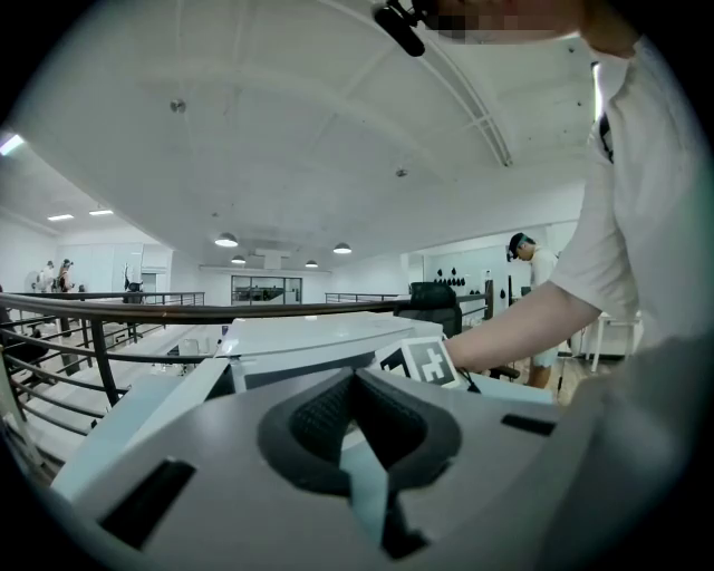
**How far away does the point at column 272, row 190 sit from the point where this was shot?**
3357 mm

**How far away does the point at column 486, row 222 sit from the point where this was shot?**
2783 mm

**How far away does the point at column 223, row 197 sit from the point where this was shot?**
3148 mm

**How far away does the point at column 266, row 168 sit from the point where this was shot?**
2708 mm

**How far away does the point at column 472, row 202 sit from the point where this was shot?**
2898 mm

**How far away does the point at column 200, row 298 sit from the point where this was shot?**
4797 mm

